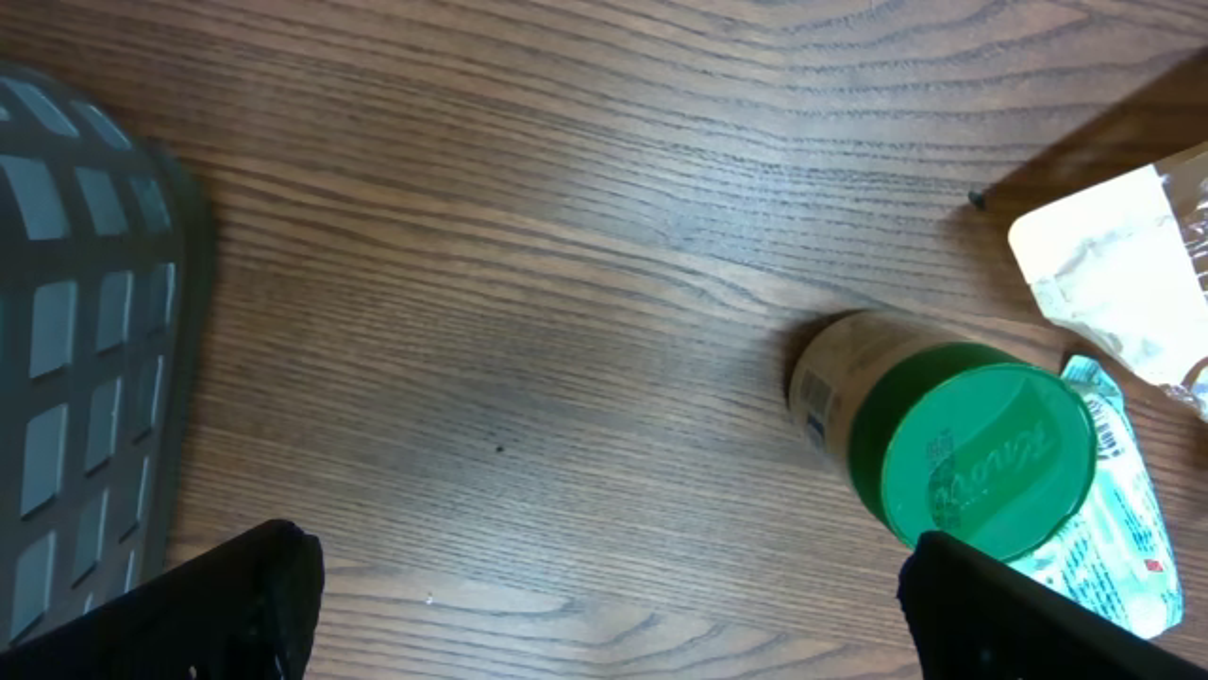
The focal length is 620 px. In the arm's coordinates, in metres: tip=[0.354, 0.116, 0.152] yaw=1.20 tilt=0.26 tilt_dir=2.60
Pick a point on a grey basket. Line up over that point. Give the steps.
Grey basket: pixel (102, 206)
Going straight down, the gripper lands at: (587, 347)
Offset right in the image ≈ -0.128 m
Offset up in the image ≈ 0.054 m
Image right, in the arm's axes = (cos(yaw), sin(yaw)) = (cos(1.20), sin(1.20)) = (0.362, 0.932)
Image up, in the arm's axes = (-sin(yaw), cos(yaw)) = (-0.932, 0.362)
Move = offset right × image right + offset up × image up = -0.128 × (0.362, 0.932) + 0.054 × (-0.932, 0.362) = (-0.097, -0.100) m
Goal = tip + move = (0.354, 0.116) + (-0.097, -0.100) = (0.257, 0.016) m
Distance to move = √((-0.097)² + (-0.100)²) = 0.139 m
Lined up to begin with (within 0.02 m)? 0.139 ≥ 0.02, so no
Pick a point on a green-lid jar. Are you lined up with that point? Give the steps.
Green-lid jar: pixel (954, 427)
Going straight down, the gripper lands at: (587, 347)
Offset right in the image ≈ 0.104 m
Offset up in the image ≈ -0.007 m
Image right, in the arm's axes = (cos(yaw), sin(yaw)) = (cos(1.20), sin(1.20)) = (0.362, 0.932)
Image up, in the arm's axes = (-sin(yaw), cos(yaw)) = (-0.932, 0.362)
Move = offset right × image right + offset up × image up = 0.104 × (0.362, 0.932) + (-0.007) × (-0.932, 0.362) = (0.044, 0.094) m
Goal = tip + move = (0.354, 0.116) + (0.044, 0.094) = (0.398, 0.210) m
Distance to move = √(0.044² + 0.094²) = 0.104 m
Lined up (within 0.02 m)? 0.104 ≥ 0.02, so no
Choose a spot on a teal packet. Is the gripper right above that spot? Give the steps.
Teal packet: pixel (1105, 560)
Going straight down, the gripper lands at: (587, 347)
Offset right in the image ≈ 0.212 m
Offset up in the image ≈ -0.084 m
Image right, in the arm's axes = (cos(yaw), sin(yaw)) = (cos(1.20), sin(1.20)) = (0.362, 0.932)
Image up, in the arm's axes = (-sin(yaw), cos(yaw)) = (-0.932, 0.362)
Move = offset right × image right + offset up × image up = 0.212 × (0.362, 0.932) + (-0.084) × (-0.932, 0.362) = (0.155, 0.167) m
Goal = tip + move = (0.354, 0.116) + (0.155, 0.167) = (0.509, 0.283) m
Distance to move = √(0.155² + 0.167²) = 0.228 m
Lined up (within 0.02 m)? 0.228 ≥ 0.02, so no
